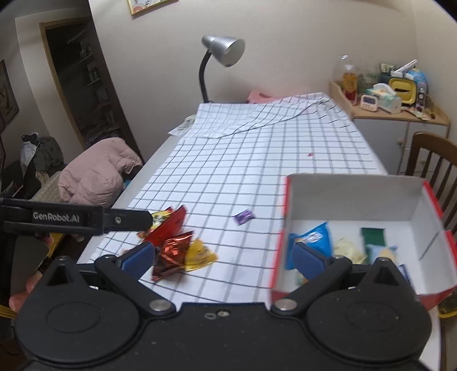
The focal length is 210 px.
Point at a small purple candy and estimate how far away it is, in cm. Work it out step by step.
Location: (244, 216)
Endpoints: (234, 221), (253, 212)
Size in pixels = √((253 − 234)² + (221 − 212)²) = 21 px
Real size ≈ 4.4 cm
Distance = focal length × real size ÷ size in pixels = 210 × 4.4 ÷ 21 = 44.0 cm
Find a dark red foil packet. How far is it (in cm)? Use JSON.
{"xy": [171, 253], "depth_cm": 36.2}
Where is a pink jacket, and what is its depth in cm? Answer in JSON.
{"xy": [96, 174], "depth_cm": 99.2}
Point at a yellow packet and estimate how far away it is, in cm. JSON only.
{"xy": [199, 253], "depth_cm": 36.7}
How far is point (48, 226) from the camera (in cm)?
10.8
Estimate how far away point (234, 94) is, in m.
1.073
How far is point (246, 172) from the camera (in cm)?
58.1
